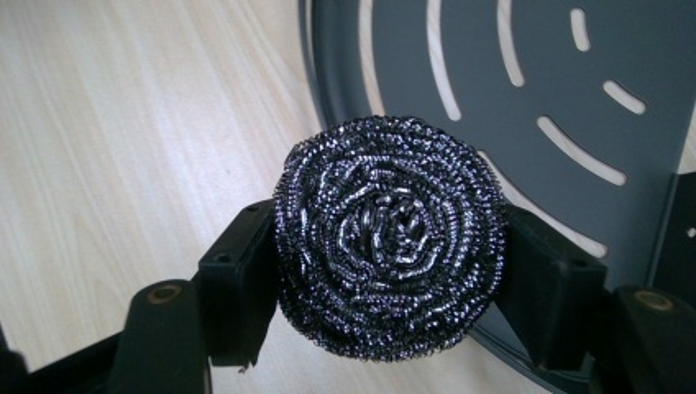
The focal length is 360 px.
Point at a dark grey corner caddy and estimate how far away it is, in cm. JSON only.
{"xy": [554, 89], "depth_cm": 19.6}
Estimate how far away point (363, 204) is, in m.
0.075
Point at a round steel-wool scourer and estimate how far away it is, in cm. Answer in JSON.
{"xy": [389, 202], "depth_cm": 7.4}
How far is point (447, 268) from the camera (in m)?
0.076
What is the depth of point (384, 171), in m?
0.075
